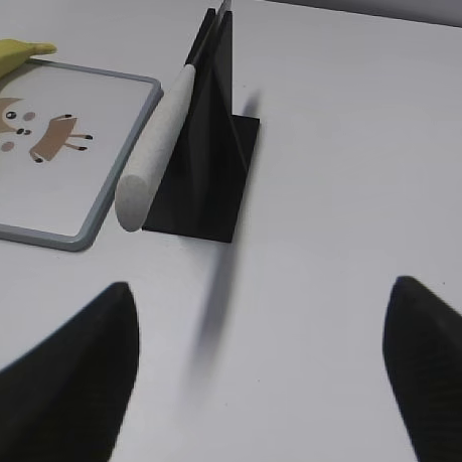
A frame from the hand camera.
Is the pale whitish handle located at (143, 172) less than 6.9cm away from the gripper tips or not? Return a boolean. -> False
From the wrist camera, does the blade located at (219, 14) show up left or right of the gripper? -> left
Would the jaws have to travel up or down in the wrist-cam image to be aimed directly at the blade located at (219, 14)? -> up
